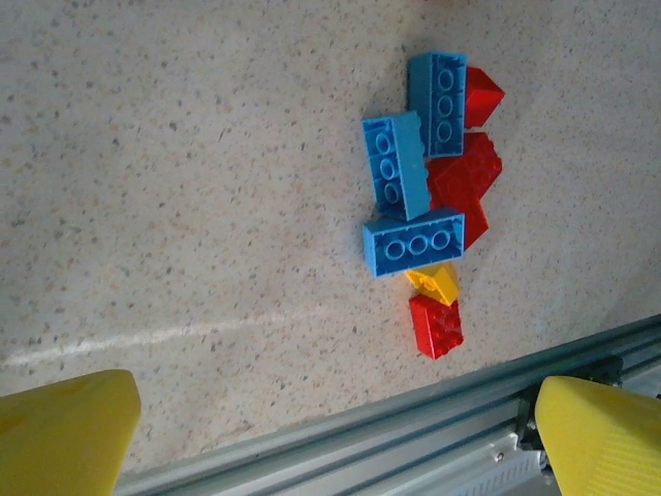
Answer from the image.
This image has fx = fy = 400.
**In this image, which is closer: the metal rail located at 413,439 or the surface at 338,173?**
surface at 338,173

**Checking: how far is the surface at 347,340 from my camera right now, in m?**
0.286

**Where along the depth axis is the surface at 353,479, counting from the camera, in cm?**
31.9

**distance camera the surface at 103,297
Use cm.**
20.0

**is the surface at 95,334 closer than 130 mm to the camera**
No.

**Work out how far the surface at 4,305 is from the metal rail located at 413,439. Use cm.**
31.1

